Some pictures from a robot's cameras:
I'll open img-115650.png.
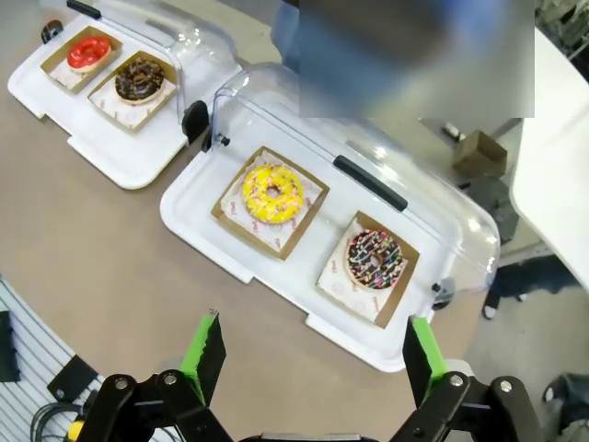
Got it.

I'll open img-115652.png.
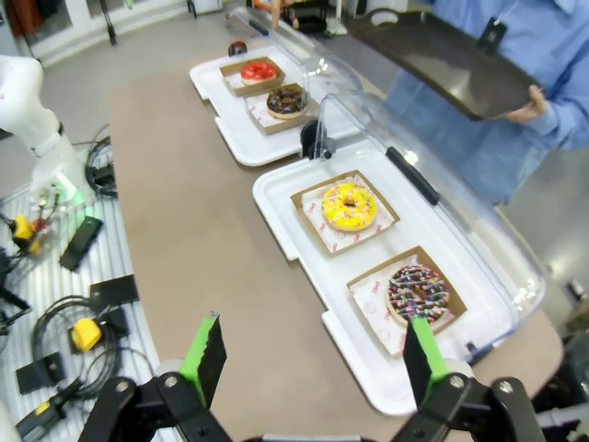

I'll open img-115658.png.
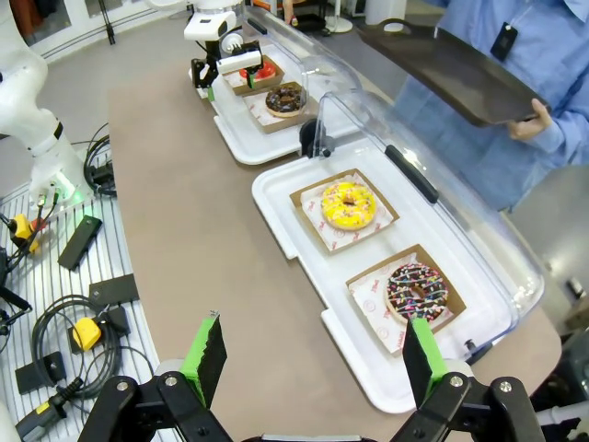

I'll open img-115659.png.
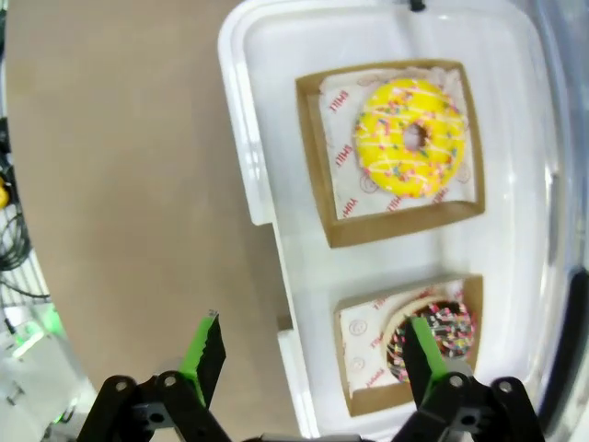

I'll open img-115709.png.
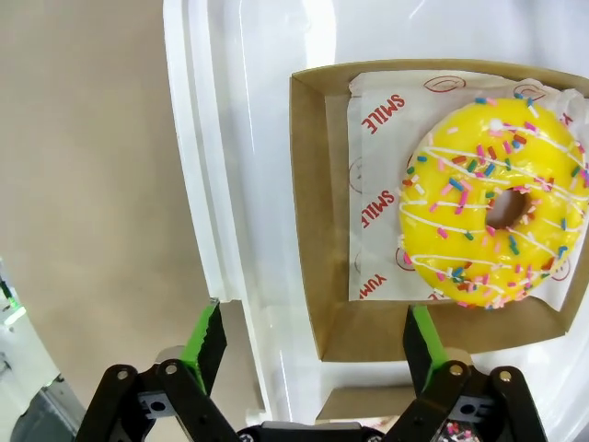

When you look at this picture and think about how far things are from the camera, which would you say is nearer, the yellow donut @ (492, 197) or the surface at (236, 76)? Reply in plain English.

Should be the yellow donut @ (492, 197).

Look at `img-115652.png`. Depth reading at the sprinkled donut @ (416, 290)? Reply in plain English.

Looks like 0.452 metres.

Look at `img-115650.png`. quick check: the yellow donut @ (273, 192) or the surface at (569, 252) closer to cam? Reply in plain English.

Going with the yellow donut @ (273, 192).

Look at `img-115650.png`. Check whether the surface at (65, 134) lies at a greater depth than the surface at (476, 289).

Yep

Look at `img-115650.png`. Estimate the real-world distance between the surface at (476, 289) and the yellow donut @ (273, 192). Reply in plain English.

~0.332 metres

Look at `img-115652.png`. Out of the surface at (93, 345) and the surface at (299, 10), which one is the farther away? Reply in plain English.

Looks like the surface at (299, 10).

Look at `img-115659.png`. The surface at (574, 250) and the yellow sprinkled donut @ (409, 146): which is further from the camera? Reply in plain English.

The farther one is the surface at (574, 250).

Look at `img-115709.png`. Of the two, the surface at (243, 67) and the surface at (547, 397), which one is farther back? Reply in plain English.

It's the surface at (547, 397).

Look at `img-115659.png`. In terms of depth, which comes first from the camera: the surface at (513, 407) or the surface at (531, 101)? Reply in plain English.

The surface at (513, 407), by the look of it.

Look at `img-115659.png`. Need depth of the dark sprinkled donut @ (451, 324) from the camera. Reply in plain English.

Maybe 0.267 metres.

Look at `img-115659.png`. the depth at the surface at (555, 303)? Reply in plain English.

About 0.315 metres from the camera.

